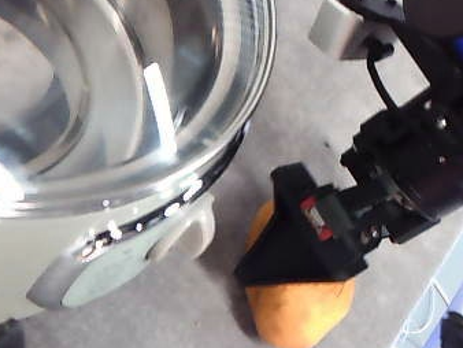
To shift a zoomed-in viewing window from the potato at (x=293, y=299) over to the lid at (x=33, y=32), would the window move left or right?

Left.

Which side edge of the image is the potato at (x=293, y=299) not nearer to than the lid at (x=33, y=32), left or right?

Left.

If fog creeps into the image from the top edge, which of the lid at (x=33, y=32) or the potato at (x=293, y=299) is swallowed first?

The lid.

